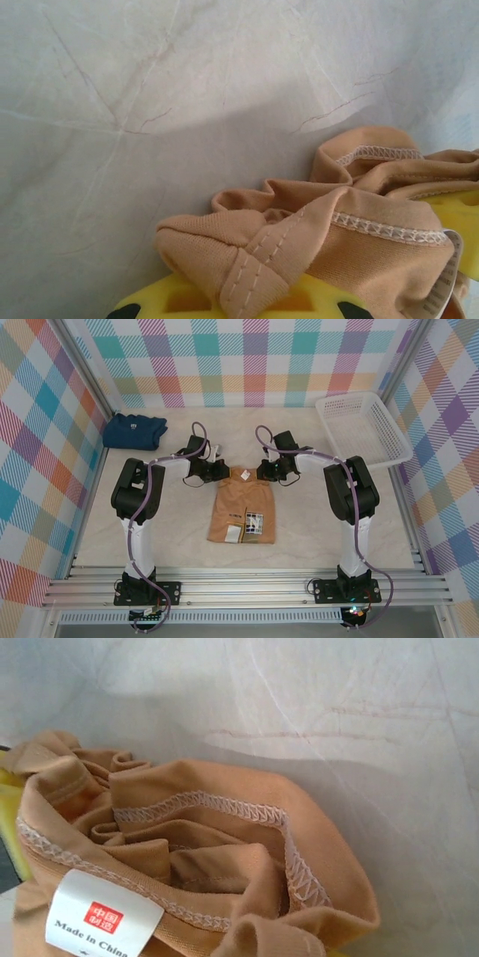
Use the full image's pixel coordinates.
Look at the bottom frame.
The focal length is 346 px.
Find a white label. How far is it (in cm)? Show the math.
Location: (101, 923)
Edges: (52, 900), (146, 943)
Apparent size = √((146 − 52)² + (943 − 900)²) = 103 px
Physical size ≈ 2.8 cm
Distance from the camera = focal length × physical size ÷ apparent size = 346 × 2.8 ÷ 103 = 9.4 cm
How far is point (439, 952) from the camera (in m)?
0.08
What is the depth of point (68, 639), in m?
0.16
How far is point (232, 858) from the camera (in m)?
0.11
